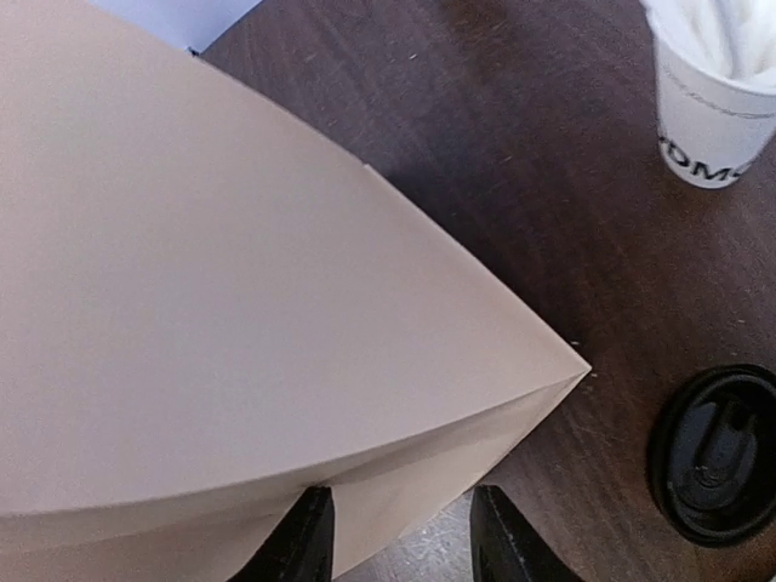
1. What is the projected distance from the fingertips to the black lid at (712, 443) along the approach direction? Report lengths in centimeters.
About 4.7 cm.
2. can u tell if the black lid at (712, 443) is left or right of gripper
Right.
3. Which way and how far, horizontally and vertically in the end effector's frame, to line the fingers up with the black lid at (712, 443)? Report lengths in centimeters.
Right 15.7 cm; down 4.5 cm.
